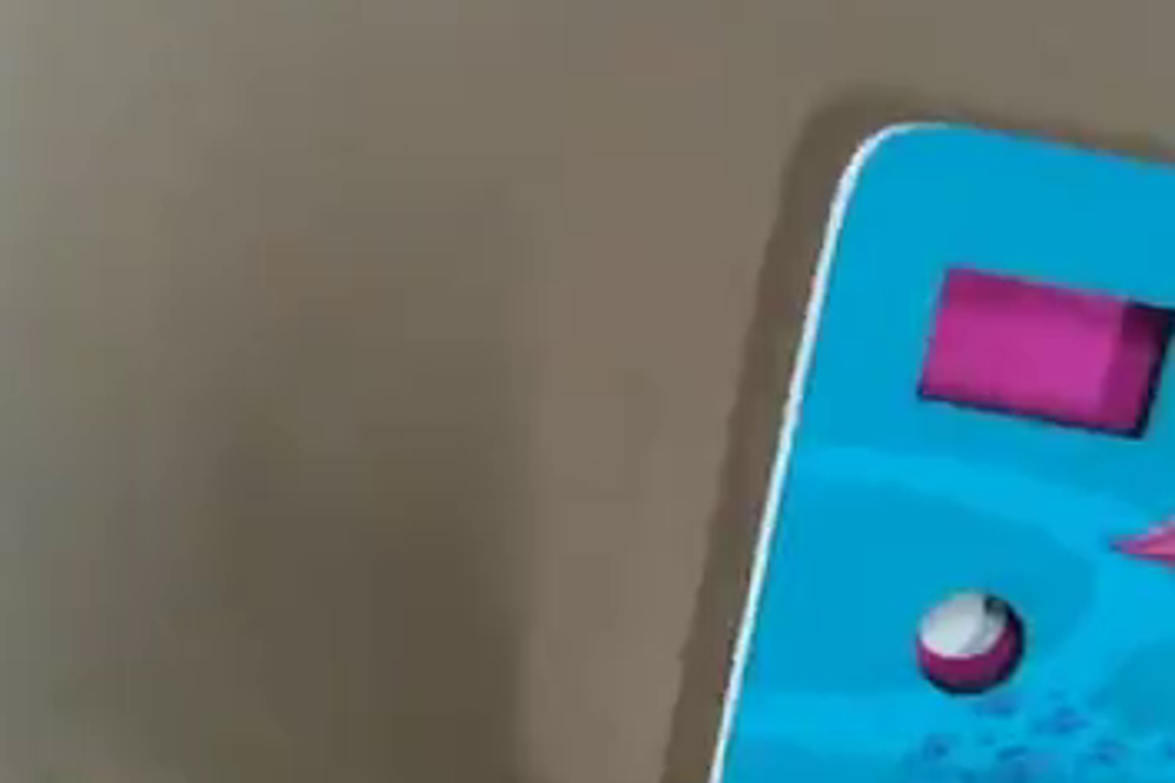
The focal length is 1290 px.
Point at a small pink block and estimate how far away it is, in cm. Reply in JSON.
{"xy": [1027, 350], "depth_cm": 13.7}
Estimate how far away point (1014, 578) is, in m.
0.141
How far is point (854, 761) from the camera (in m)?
0.147
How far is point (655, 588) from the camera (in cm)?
15.2
